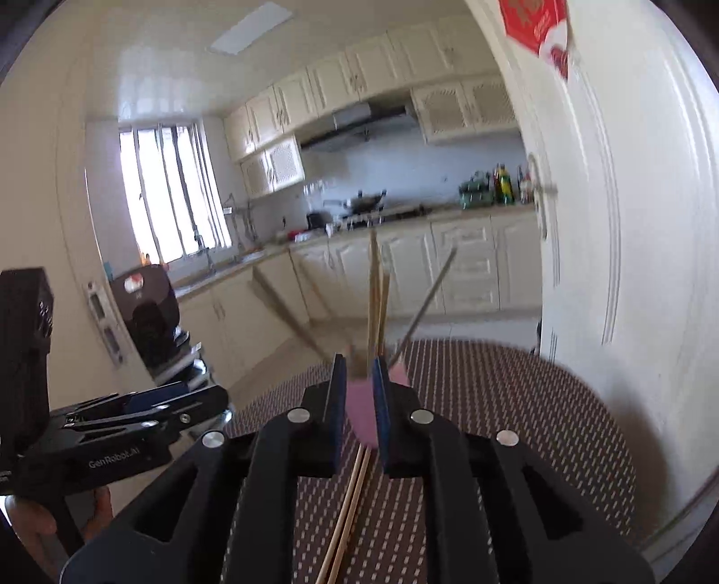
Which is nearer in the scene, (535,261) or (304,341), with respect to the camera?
(535,261)

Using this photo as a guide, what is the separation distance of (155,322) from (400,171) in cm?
168.7

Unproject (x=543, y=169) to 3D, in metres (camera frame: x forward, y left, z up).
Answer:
(0.498, -0.430, 0.290)

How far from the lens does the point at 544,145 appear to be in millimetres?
450

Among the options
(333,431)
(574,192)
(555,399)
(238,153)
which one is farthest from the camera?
(238,153)

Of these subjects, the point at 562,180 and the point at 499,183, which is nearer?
the point at 562,180

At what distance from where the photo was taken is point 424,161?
1.67 metres

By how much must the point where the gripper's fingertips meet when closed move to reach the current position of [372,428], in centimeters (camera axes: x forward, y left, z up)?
(14.4, -1.3, -10.7)

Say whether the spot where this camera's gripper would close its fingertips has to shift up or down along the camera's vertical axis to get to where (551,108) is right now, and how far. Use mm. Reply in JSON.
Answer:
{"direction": "up", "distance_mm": 384}

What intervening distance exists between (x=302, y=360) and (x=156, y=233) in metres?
1.29

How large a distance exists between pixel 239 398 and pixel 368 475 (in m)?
1.41

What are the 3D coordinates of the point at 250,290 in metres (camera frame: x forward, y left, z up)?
(1.640, 0.671, 0.020)

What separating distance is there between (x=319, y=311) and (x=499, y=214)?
1.41m

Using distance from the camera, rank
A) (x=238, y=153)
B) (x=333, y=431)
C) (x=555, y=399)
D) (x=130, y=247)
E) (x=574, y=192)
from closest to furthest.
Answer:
1. (x=333, y=431)
2. (x=555, y=399)
3. (x=574, y=192)
4. (x=130, y=247)
5. (x=238, y=153)

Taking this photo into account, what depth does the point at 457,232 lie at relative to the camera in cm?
147.1

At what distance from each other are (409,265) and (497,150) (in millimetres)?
958

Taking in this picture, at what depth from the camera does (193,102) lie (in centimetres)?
138.3

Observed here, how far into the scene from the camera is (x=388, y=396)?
8.6 cm

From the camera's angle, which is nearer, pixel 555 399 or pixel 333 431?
pixel 333 431

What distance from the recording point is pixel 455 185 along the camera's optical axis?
1.67 m

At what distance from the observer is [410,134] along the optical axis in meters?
1.62

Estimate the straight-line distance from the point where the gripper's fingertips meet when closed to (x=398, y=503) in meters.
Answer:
0.19

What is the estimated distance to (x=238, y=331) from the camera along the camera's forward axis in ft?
5.03

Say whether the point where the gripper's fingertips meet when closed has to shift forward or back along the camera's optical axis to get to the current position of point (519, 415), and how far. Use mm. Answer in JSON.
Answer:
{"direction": "forward", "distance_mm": 131}

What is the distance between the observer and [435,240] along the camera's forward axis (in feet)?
5.08

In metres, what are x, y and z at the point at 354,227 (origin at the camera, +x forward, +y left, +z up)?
(1.838, 0.034, 0.443)

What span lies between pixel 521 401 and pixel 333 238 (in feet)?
5.42
